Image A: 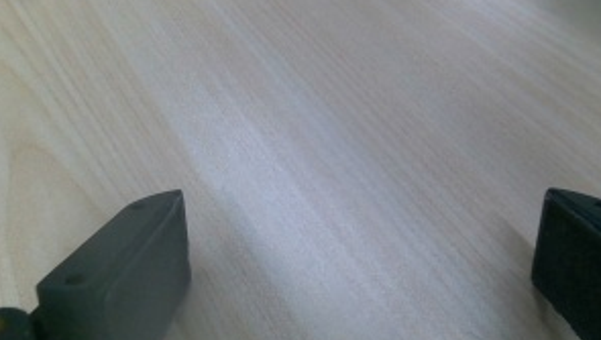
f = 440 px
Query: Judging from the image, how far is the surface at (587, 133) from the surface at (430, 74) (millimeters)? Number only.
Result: 46
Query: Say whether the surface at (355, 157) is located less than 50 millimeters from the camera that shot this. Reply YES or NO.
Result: NO
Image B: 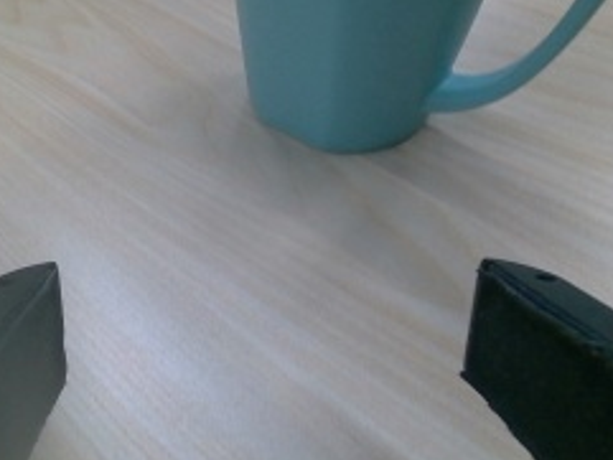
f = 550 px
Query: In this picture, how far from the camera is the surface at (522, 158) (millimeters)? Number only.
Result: 210
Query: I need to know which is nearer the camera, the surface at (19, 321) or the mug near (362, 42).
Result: surface at (19, 321)
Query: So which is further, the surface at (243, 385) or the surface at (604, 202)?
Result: surface at (604, 202)
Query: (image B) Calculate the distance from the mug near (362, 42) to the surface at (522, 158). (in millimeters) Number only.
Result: 78
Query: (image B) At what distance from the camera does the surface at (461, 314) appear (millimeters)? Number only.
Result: 166
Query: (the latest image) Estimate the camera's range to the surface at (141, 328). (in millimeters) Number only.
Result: 153
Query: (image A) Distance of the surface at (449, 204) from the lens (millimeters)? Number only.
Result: 110
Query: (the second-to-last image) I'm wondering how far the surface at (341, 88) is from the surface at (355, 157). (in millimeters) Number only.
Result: 25
